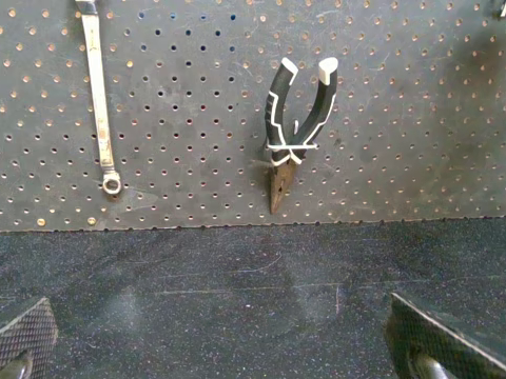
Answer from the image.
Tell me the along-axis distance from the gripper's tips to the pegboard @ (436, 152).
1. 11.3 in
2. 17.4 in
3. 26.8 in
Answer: 1. 11.3 in
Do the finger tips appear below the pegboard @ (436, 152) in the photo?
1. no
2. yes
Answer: 2. yes
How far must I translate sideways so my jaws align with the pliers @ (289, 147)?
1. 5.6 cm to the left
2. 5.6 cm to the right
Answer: 2. 5.6 cm to the right
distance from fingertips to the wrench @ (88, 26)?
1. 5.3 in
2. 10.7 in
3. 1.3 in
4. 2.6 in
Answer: 2. 10.7 in
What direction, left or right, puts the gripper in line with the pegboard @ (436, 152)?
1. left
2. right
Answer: 2. right
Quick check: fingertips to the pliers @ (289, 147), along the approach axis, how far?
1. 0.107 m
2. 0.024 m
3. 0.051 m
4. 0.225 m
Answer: 4. 0.225 m
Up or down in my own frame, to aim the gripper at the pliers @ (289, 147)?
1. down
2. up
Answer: 1. down
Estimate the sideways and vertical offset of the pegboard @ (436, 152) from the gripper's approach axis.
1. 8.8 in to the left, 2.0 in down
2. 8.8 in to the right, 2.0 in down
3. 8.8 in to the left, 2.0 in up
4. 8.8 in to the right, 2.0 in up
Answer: 2. 8.8 in to the right, 2.0 in down
